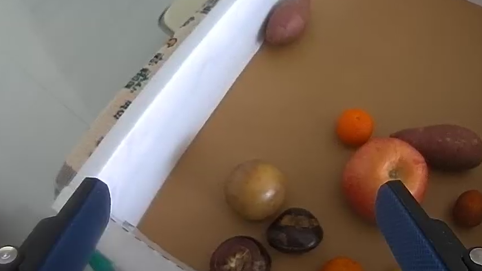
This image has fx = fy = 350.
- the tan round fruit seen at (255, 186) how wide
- 1.7 inches.
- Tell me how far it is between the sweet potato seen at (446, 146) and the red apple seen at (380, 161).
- 2.9 inches.
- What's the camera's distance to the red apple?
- 9.0 inches.
